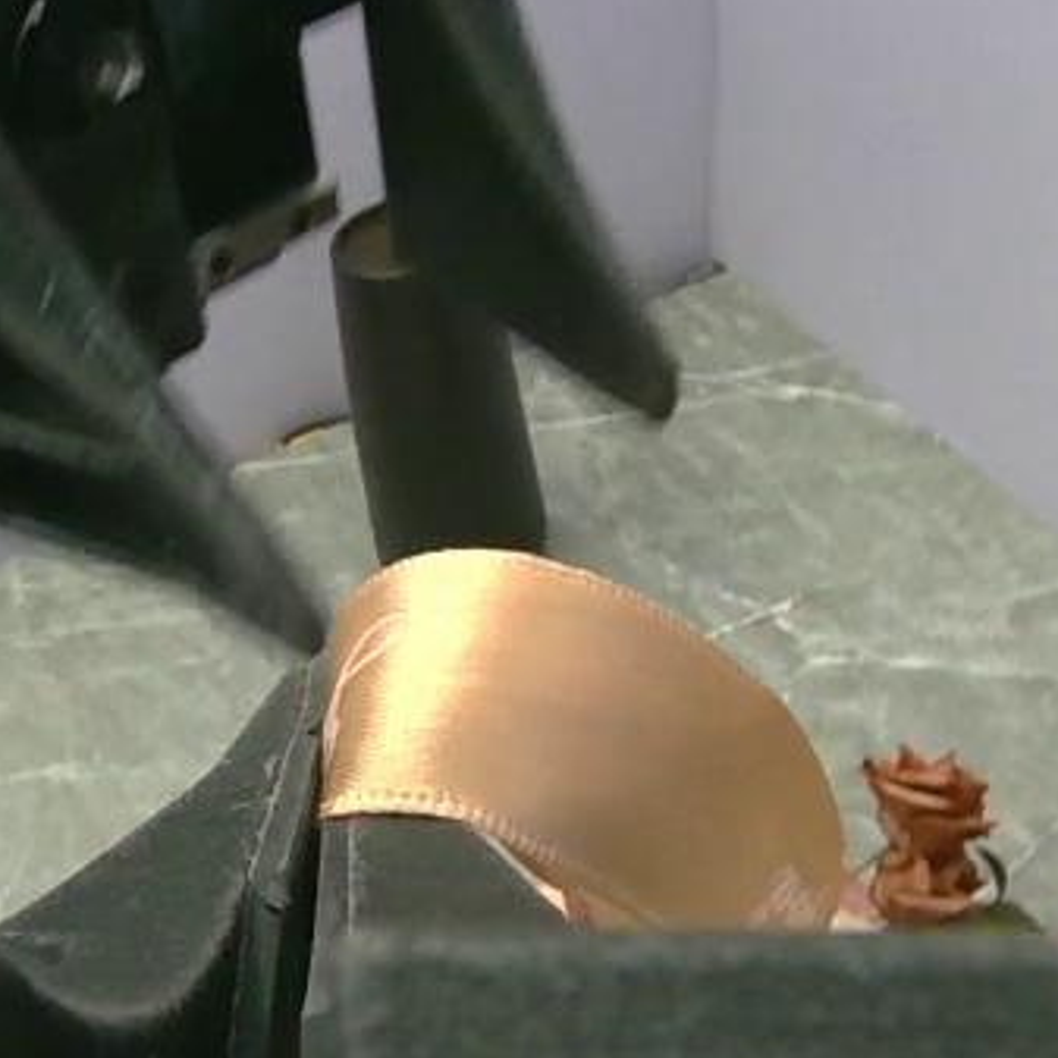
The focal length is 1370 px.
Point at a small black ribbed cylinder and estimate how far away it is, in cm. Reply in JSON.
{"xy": [441, 415], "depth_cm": 68.0}
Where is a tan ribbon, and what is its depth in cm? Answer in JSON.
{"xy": [541, 714], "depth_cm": 11.0}
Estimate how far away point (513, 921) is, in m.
0.080
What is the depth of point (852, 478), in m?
0.780
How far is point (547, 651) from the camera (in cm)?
11.4
